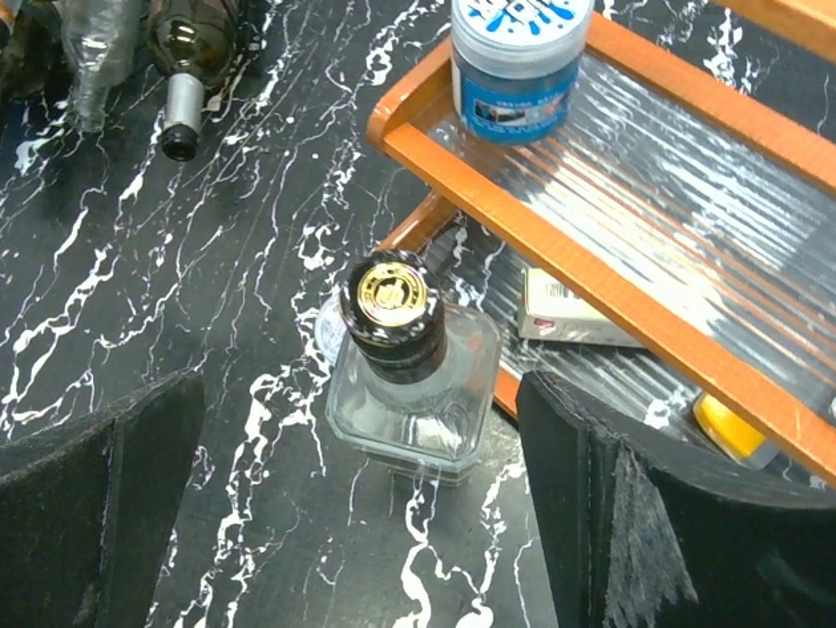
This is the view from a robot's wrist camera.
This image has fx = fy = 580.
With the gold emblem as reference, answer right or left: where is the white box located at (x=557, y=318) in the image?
right

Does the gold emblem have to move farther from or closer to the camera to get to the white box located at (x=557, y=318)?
farther

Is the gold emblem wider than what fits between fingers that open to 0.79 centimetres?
yes

